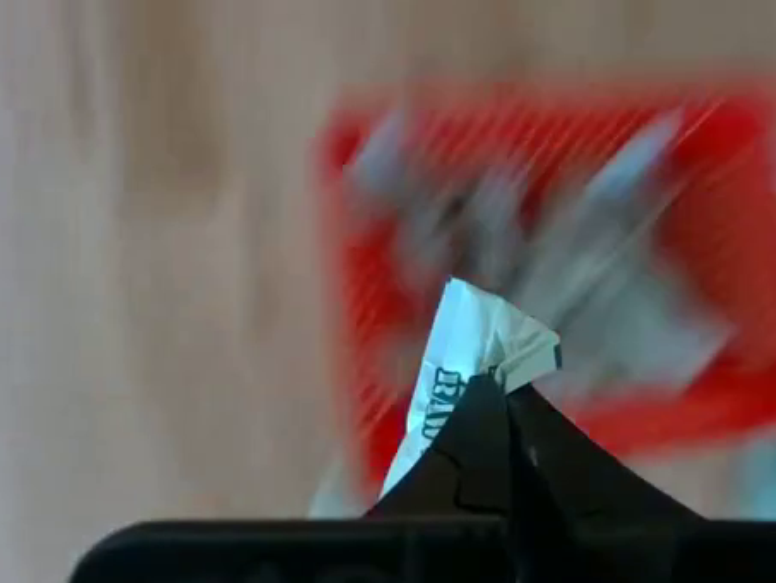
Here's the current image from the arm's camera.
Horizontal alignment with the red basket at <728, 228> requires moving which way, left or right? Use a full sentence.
The red basket at <728, 228> lies to the gripper's right.
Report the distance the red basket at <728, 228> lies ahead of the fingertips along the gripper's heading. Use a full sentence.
The approach depth from the fingertips to the red basket at <728, 228> is about 108 mm.
